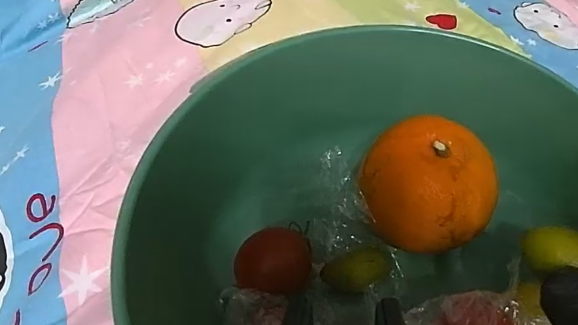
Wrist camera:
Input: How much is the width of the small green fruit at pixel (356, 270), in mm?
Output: 19 millimetres
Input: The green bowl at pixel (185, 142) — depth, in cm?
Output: 14.2 centimetres
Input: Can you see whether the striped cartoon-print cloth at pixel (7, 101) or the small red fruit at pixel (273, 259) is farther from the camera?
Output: the striped cartoon-print cloth
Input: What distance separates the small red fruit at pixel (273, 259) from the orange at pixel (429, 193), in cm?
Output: 6.9 centimetres
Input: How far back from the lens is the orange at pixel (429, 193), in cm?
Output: 16.8 centimetres
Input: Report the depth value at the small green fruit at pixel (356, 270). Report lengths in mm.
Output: 173 millimetres
